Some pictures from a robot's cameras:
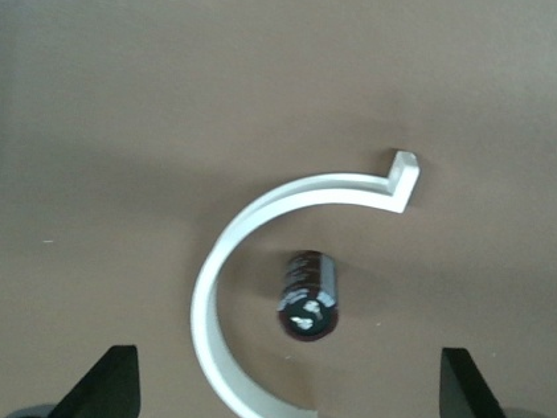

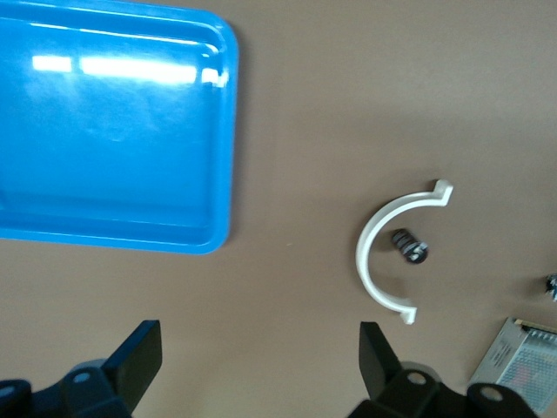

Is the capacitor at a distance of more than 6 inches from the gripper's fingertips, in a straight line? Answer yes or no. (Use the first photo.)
No.
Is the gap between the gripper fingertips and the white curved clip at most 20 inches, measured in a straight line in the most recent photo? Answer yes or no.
Yes.
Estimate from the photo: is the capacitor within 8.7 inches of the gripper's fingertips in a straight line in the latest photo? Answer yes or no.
No.
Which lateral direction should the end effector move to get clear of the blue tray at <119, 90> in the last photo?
right
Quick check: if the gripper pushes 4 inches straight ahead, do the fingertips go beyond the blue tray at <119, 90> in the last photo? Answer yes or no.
No.
